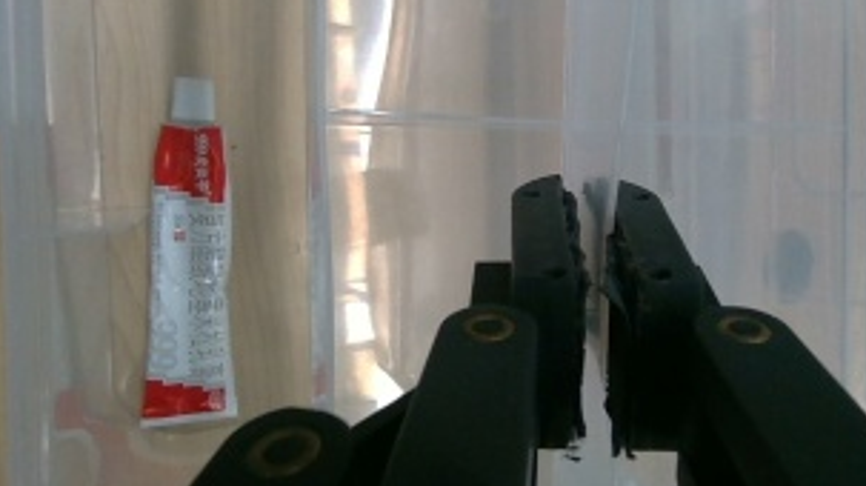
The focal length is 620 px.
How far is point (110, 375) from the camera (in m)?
0.238
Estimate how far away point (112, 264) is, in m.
0.237
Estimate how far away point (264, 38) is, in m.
0.259
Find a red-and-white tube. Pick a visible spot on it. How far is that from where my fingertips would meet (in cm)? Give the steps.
Where the fingertips would meet: at (576, 224), depth ≈ 11.2 cm
Red-and-white tube: at (190, 367), depth ≈ 24.0 cm
Forward = object depth - fingertip depth = 24.0 - 11.2 = 12.8 cm
Right of the fingertips ≈ -14.0 cm
Down from the fingertips ≈ 6.3 cm
Total distance = sqrt(forward^2 + right^2 + down^2) = sqrt(12.8^2 + (-14.0)^2 + 6.3^2) = 20.0 cm
